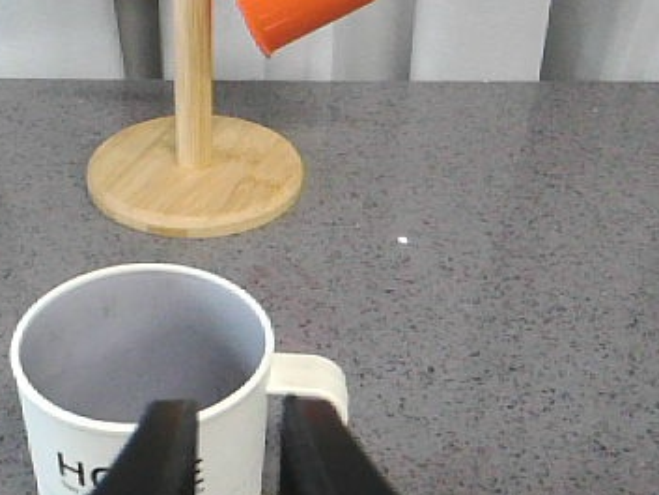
point <422, 62> camera range:
27 inches
closer: point <499, 43> or point <15, 279>:
Point <15, 279>
nearer to lens (point <622, 167> / point <488, 75>):
Point <622, 167>
point <15, 279> ↔ point <488, 75> distance:
15 inches
measured distance point <622, 167> to point <458, 53>:
6 inches
point <56, 445> depth estimate:
11 inches
Euclidean point <56, 445>–point <422, 62>:
19 inches
point <458, 53> depth (from camera):
27 inches
